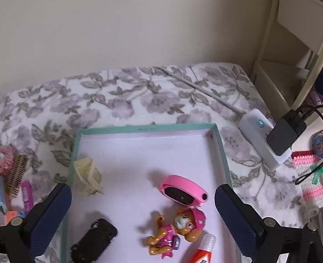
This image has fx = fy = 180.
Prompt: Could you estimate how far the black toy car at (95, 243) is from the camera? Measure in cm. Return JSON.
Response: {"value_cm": 17.3}

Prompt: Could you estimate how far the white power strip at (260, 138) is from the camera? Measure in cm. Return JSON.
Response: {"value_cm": 27.5}

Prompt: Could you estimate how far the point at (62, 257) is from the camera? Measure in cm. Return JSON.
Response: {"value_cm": 15.7}

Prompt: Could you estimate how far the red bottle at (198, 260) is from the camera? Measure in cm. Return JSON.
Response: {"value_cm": 17.2}

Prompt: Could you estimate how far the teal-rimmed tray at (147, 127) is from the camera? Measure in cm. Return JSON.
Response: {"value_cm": 28.3}

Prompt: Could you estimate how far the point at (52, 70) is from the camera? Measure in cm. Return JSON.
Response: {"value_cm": 38.7}

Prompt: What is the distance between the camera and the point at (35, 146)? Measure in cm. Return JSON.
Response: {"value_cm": 28.1}

